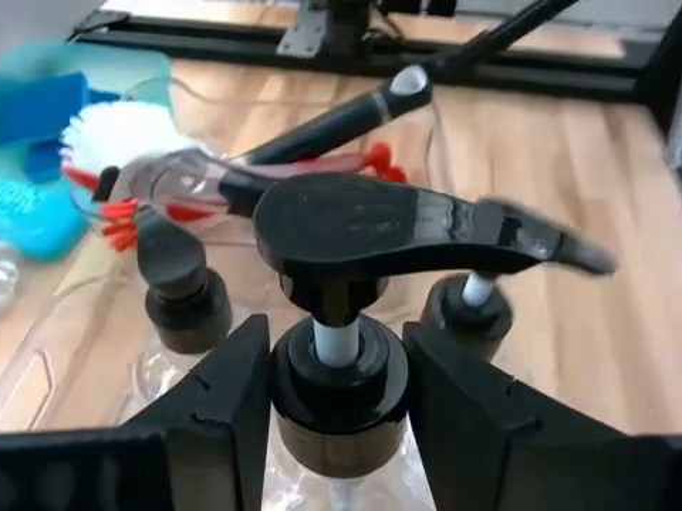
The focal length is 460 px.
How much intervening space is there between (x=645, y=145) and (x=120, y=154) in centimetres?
52.9

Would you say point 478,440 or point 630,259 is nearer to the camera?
point 478,440

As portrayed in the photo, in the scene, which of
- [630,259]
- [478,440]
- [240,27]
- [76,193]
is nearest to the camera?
[478,440]

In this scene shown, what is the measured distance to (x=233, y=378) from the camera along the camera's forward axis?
7.3 cm

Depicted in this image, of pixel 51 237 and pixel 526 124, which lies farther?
pixel 526 124

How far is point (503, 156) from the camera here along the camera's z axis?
0.500 meters

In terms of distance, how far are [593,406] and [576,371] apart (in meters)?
0.027

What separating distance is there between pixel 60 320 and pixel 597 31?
0.753m

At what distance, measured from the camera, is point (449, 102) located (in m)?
0.557

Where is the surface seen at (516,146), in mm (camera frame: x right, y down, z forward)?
(187, -117, 511)

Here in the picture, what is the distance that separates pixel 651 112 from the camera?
0.556 m

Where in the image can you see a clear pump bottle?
[331, 425]

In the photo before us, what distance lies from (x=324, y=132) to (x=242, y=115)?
7.70 inches

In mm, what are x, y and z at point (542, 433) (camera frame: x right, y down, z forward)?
(26, 23, 61)

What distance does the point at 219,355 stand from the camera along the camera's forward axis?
0.082 m

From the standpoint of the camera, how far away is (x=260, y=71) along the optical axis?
1.927 ft

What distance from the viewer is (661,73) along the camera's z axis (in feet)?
1.754

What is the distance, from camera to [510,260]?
7.8cm
